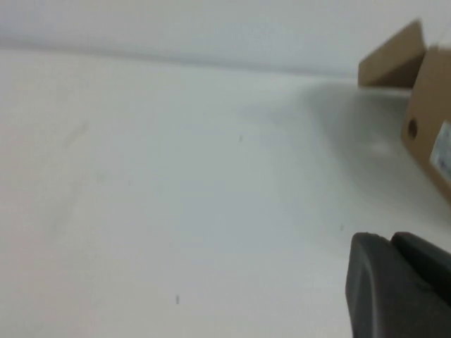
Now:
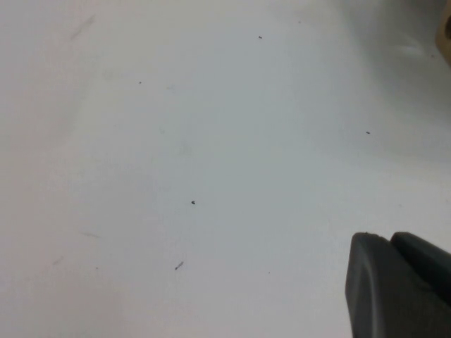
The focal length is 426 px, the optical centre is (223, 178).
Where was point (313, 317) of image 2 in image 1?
out of view
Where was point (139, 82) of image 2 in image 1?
[130, 186]
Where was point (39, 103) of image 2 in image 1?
[35, 210]
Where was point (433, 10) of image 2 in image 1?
[398, 109]
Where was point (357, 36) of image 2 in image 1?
[329, 136]
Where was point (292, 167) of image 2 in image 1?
[273, 267]
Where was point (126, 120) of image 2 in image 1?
[117, 224]
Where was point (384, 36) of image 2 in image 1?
[354, 135]
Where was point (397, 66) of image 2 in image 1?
[366, 164]
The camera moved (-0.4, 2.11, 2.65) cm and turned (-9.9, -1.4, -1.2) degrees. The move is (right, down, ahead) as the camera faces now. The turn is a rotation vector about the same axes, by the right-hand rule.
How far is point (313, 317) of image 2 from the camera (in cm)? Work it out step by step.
In image 1: out of view, so can't triangulate
Depth by eye ≈ 23.0 cm
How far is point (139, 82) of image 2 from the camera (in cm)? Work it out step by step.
In image 1: (130, 186)
Lens distortion: small
With the camera's turn undone = (130, 186) rotated by (9.9, 1.4, 1.2) degrees = (140, 110)
Parallax in y = 110 - 82 = 28 px
Pixels from centre = 110 - 178 = -68 px
Depth = (focal length · move down - pixels from centre · move ahead) / parallax = (426 · 2.11 - (-68) · 2.65) / 28 = (898.86 - (-180.2)) / 28 = 1079.06 / 28 = 38.5 cm
